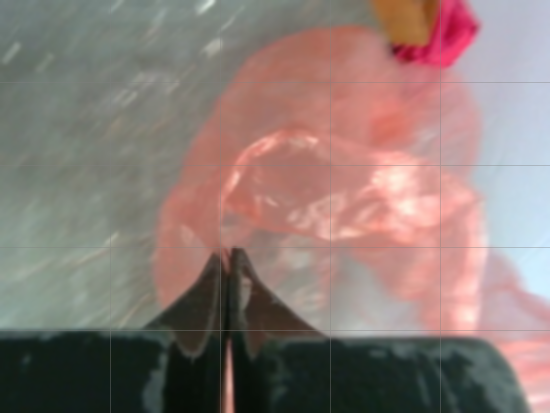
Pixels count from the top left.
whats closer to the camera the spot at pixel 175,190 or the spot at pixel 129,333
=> spot at pixel 129,333
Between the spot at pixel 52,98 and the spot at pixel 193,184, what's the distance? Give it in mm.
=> 109
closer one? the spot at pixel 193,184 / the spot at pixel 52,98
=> spot at pixel 52,98
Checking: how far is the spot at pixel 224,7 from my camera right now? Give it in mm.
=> 243
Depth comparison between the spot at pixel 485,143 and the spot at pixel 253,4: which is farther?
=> spot at pixel 485,143
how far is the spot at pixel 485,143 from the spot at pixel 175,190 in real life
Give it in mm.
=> 657
